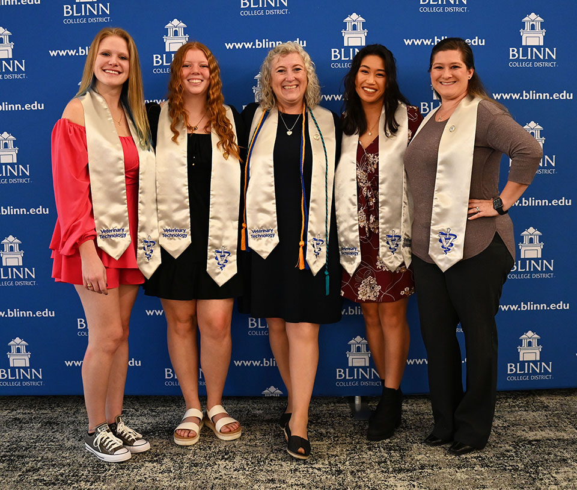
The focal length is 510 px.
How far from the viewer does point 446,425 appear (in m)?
2.15

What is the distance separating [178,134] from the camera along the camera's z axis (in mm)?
2141

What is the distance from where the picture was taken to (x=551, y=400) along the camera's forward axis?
264 cm

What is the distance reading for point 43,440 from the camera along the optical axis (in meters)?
2.30

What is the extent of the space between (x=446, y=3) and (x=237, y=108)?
117 cm

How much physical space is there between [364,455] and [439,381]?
43cm

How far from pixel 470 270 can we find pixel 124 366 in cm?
149

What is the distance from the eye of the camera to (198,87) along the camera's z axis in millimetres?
2105

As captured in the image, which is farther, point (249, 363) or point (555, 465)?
point (249, 363)

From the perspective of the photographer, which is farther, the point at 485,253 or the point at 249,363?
the point at 249,363

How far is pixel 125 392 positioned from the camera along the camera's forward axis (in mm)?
2770

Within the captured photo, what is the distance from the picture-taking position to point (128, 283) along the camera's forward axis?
6.91ft

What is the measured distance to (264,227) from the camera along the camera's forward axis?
2.16 m

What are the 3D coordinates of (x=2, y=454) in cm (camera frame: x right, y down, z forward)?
(-122, 89, 217)

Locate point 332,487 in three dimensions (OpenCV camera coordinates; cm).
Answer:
(16, 89, 188)

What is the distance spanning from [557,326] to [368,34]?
71.6 inches

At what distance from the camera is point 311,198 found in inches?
84.0

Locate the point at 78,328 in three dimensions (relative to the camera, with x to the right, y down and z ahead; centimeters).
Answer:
(-114, 45, 277)

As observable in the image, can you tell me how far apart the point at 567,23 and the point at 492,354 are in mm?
1734

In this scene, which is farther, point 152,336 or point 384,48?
point 152,336

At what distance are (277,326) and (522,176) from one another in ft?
3.83
